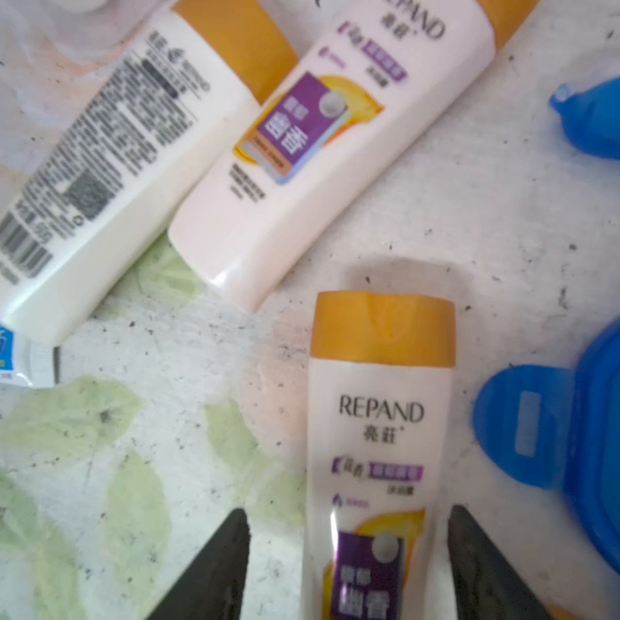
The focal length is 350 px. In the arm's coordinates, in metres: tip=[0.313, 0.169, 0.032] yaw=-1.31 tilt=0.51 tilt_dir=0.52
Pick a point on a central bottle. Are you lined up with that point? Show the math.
Central bottle: pixel (382, 419)
Where the gripper would land: (348, 522)
Gap right in the picture: about 0.009 m
Gap up in the picture: about 0.026 m
Picture right, in the arm's axes = (cos(yaw), sin(yaw)) = (cos(-1.31), sin(-1.31)) = (0.258, -0.966)
Picture up, in the arm's axes = (-sin(yaw), cos(yaw)) = (0.966, 0.258)
Move = gap right * picture right + gap up * picture up = 0.009 * (0.258, -0.966) + 0.026 * (0.966, 0.258) = (0.027, -0.002) m
Goal = tip + move = (0.313, 0.169) + (0.027, -0.002) = (0.340, 0.167) m
Length of the move = sqrt(0.027^2 + (-0.002)^2) = 0.027 m
Lined up (within 0.02 m)? 0.027 >= 0.02, so no
